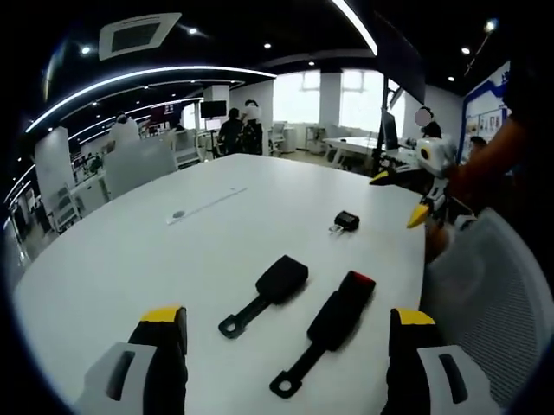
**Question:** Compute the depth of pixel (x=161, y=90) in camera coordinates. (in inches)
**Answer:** 153.3in

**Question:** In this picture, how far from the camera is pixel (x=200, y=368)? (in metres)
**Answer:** 0.153m

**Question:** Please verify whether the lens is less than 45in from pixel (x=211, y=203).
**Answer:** yes

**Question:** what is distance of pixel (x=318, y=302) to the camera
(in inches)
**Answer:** 9.9in

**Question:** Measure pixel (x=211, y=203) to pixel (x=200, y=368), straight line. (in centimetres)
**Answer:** 46.4cm

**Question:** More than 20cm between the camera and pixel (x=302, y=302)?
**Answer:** yes

